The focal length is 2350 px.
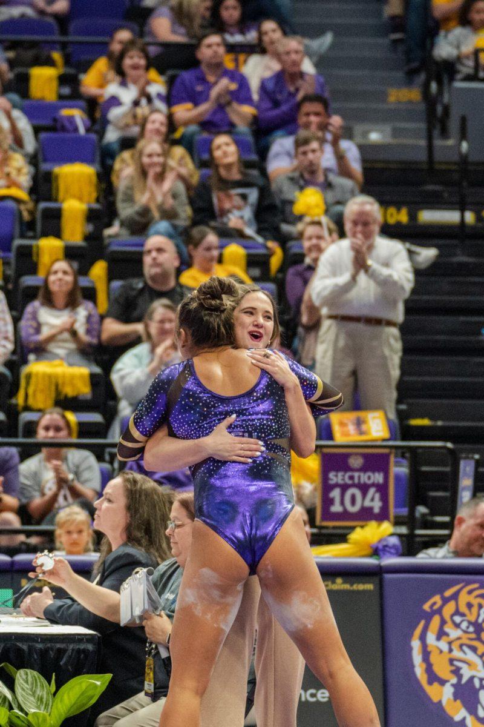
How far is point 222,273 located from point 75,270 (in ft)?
3.54

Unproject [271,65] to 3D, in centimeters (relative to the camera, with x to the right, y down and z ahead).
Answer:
(26, -267, 2107)

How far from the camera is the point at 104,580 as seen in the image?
887cm

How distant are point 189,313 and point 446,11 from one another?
1499 cm

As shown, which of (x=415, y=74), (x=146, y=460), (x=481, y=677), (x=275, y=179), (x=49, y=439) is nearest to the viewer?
(x=146, y=460)

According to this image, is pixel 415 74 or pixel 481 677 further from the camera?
pixel 415 74

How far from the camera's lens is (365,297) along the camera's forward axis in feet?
50.8

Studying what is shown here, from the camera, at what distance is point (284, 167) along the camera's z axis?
18905 millimetres

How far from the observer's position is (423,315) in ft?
61.1

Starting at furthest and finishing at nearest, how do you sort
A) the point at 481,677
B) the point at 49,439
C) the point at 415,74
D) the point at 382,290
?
the point at 415,74 → the point at 382,290 → the point at 49,439 → the point at 481,677

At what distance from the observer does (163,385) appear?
24.4 feet

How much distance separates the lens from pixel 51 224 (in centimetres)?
1750

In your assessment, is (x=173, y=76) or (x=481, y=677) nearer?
(x=481, y=677)

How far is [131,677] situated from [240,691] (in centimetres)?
148

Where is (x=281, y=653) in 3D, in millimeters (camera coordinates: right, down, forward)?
(125, 918, 7452)

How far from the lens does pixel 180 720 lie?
6.90 metres

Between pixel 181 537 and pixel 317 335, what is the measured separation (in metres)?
7.62

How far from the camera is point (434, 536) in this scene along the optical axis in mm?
13020

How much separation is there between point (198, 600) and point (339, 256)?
877 centimetres

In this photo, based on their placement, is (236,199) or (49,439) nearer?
(49,439)

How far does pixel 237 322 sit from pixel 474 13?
14.7m

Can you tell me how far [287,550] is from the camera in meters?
6.98

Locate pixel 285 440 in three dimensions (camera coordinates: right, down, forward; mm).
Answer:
(137, 242, 7377)
